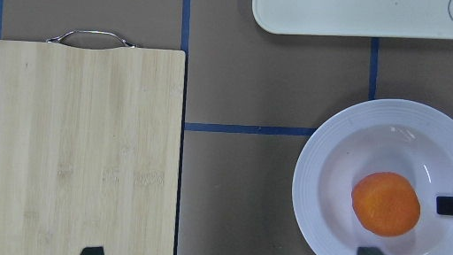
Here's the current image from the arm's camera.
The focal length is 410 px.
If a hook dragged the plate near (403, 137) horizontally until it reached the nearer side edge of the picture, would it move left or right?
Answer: right
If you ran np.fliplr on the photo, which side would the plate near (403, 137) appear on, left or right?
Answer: left
